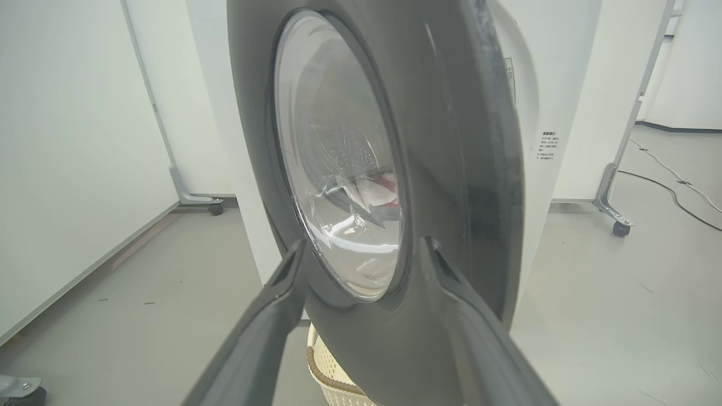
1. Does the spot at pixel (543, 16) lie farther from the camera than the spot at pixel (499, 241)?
yes
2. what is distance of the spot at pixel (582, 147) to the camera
From where the picture was taken, the spot at pixel (582, 147) is about 0.969 metres away.
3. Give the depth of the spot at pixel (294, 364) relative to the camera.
In this image, the depth of the spot at pixel (294, 364) is roughly 0.589 metres.
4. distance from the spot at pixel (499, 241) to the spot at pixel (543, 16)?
distance from the spot at pixel (499, 241) to the spot at pixel (543, 16) is roughly 0.416 metres
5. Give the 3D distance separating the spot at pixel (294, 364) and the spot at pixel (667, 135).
Between the spot at pixel (294, 364) and the spot at pixel (667, 135), the distance is 3.322 metres.
